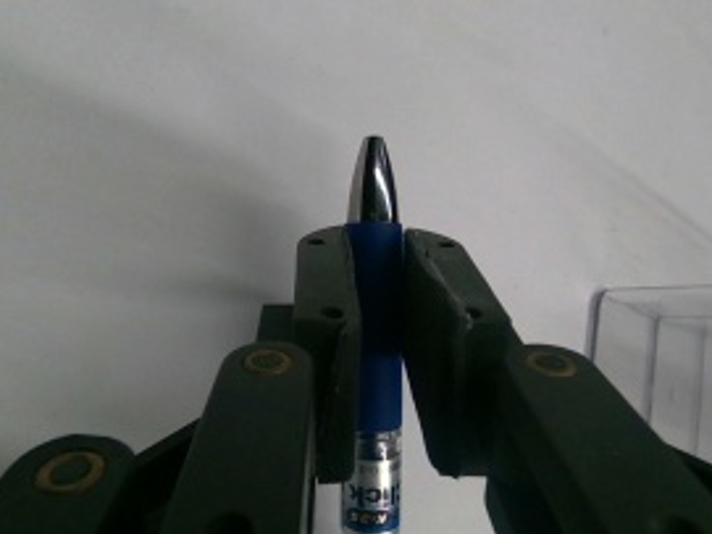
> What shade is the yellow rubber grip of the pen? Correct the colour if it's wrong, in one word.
Blue
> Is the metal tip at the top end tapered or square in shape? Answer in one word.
Tapered
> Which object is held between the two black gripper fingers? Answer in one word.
Pen
> which is nearer, the surface at (379, 101) or the surface at (103, 24)
The surface at (103, 24).
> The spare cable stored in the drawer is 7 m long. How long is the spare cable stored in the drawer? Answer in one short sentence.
The spare cable is 7 m long.
